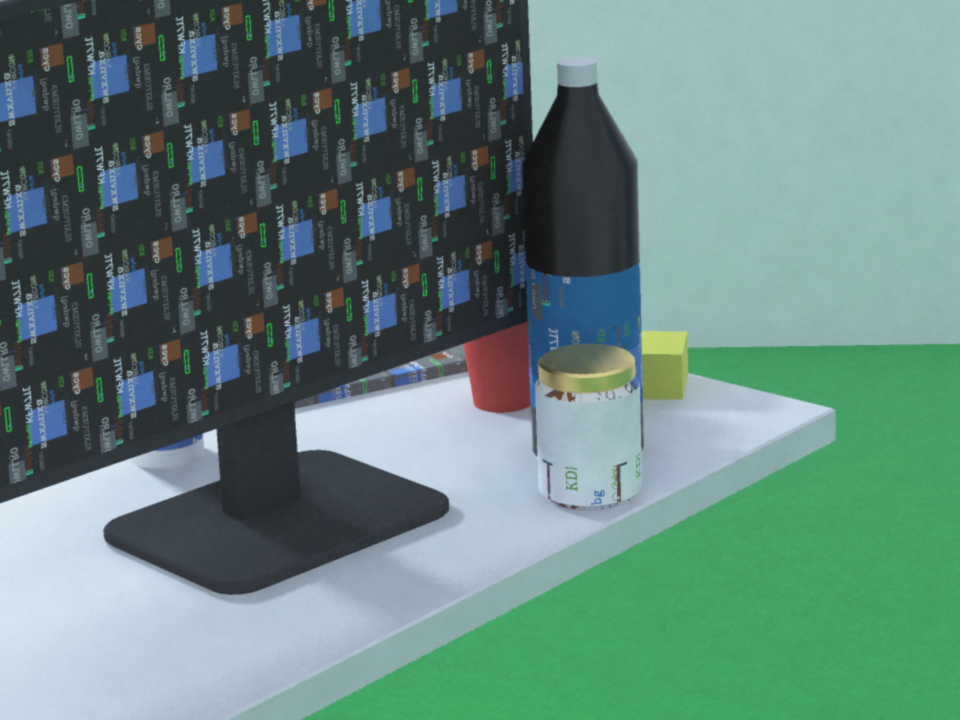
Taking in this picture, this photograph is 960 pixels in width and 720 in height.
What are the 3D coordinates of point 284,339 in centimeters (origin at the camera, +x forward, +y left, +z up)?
(203.3, 14.3, 1.5)

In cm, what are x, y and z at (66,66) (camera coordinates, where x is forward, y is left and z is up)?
(184.7, 27.4, 19.5)

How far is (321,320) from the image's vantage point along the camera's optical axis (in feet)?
6.738

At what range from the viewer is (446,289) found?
213.5cm

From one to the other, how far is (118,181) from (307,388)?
0.808ft

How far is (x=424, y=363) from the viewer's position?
2.366 metres

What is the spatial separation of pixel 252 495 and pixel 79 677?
26.1cm

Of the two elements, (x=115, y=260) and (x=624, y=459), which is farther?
(x=624, y=459)

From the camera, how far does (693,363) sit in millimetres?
5053

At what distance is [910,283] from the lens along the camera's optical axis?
16.614 ft

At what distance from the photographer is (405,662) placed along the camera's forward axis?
1.904 meters

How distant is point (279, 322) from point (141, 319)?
0.412 feet

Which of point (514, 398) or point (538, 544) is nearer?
point (538, 544)

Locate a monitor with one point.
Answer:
(248, 249)

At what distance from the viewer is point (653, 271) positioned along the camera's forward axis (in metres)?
5.090

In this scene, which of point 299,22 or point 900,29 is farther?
point 900,29

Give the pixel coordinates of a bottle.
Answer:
(581, 228)

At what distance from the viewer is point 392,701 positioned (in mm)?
3817

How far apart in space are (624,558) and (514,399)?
1995 millimetres
